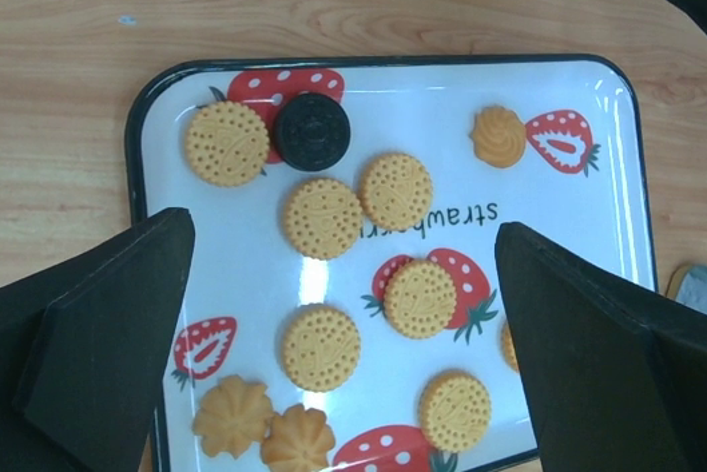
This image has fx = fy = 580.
Query: In a left-right mirrored copy of this photo, which side shows the golden cookie at <226, 137>, right or left?
Result: Right.
Query: Seen through the back of a slide of this image, which side holds the golden cookie at <226, 137>, right or left?
Result: Right.
